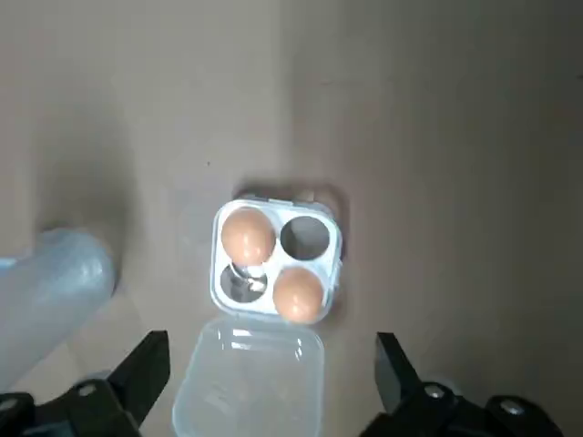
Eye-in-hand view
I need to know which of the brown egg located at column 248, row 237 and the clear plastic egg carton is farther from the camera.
The clear plastic egg carton.
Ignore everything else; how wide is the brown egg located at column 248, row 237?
Roughly 41 mm.
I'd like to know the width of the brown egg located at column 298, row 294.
Roughly 40 mm.
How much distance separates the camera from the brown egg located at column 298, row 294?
Roughly 280 mm.
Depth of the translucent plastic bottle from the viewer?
Roughly 266 mm.
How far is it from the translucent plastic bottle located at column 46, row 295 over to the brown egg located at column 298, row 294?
Roughly 192 mm.
